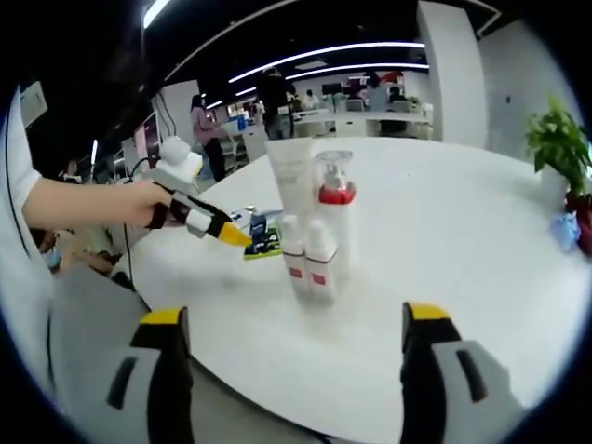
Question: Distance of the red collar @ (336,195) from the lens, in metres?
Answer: Approximately 0.198 metres

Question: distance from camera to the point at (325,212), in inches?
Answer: Approximately 8.3 inches

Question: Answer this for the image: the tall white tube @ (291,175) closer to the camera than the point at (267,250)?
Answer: Yes

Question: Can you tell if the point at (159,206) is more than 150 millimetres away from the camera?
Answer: Yes

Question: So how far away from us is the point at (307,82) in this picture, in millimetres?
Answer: Approximately 4442 millimetres

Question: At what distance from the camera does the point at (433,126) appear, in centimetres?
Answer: Approximately 208.2 centimetres

